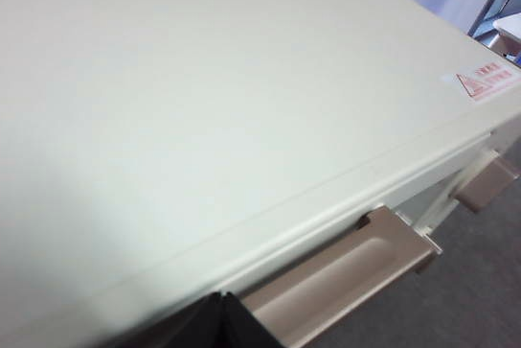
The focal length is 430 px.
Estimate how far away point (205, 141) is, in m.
0.17
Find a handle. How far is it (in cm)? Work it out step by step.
Position in the image: (305, 300)
Opposite edges: (324, 250), (359, 303)
Size in pixels = √((359 − 324)² + (303 − 250)²) = 64 px
Physical size ≈ 2.2 cm
Distance = focal length × physical size / size in pixels = 430 × 2.2 / 64 = 14.8 cm
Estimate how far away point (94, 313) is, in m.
0.12
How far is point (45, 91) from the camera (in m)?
0.18
